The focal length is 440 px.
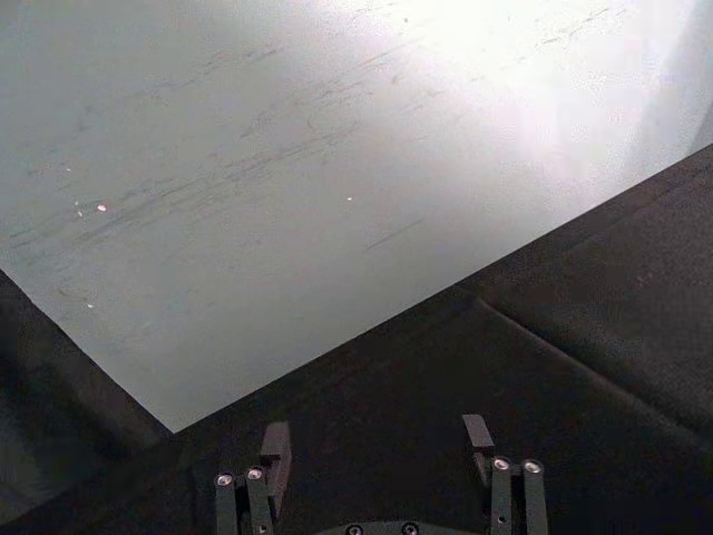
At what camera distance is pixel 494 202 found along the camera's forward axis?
77.5 centimetres

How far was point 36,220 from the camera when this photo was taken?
1.831 feet

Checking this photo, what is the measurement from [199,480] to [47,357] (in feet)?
1.004

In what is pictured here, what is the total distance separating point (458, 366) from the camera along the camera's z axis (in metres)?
0.341

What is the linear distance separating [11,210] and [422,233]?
58.1 centimetres

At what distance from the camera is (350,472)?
0.294 metres

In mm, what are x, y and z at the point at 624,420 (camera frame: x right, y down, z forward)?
(156, 94, 255)

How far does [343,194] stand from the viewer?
679 millimetres

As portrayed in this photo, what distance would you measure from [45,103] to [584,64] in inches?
32.02

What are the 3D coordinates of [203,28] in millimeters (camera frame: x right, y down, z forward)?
(-197, -296, 554)

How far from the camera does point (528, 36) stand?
0.700m

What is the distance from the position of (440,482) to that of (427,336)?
0.137m

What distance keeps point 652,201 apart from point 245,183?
49.7cm

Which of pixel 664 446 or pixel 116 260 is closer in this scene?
pixel 664 446

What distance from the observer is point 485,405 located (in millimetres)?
301

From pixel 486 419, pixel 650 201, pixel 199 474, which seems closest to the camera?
pixel 486 419

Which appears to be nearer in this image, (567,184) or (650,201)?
(650,201)

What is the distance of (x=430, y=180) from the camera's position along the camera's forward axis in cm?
72.0

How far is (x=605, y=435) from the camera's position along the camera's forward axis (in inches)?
9.97

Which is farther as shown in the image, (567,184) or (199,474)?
(567,184)

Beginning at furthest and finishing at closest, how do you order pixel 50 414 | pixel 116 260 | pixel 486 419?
pixel 116 260 > pixel 50 414 > pixel 486 419

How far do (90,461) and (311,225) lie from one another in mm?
426

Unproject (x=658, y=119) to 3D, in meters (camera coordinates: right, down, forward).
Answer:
(0.584, -0.273, 0.843)
